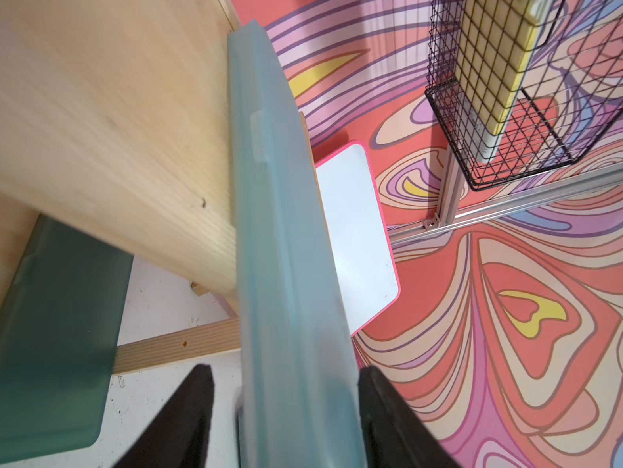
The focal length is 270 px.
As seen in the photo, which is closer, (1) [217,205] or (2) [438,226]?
(1) [217,205]

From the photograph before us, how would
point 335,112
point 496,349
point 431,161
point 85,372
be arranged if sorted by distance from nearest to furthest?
point 85,372 < point 335,112 < point 431,161 < point 496,349

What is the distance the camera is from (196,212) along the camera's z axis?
69 mm

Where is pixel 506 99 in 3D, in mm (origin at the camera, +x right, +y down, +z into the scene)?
(130, -85, 190)

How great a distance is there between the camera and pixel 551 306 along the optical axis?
0.571m

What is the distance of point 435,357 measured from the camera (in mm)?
591

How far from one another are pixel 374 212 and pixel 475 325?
339 mm

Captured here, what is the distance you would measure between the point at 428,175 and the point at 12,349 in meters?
0.613

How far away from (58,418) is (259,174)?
197 mm

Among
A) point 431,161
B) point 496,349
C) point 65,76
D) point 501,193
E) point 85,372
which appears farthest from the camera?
point 501,193

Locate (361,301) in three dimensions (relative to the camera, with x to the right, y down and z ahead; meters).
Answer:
(0.096, 0.125, 0.541)

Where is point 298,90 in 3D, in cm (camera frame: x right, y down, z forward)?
(-1.9, -18.1, 35.5)

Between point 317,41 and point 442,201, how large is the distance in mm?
419

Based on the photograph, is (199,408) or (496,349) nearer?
(199,408)

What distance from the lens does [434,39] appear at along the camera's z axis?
11.36 inches

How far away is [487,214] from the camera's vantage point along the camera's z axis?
0.657 meters

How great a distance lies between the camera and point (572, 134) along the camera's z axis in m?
0.530

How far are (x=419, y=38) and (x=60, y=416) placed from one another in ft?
1.562

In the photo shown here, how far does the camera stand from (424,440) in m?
0.065

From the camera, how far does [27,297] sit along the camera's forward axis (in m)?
0.156

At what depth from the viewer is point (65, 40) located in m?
0.045

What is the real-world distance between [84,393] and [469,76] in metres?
0.364

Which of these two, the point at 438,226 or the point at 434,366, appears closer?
the point at 434,366
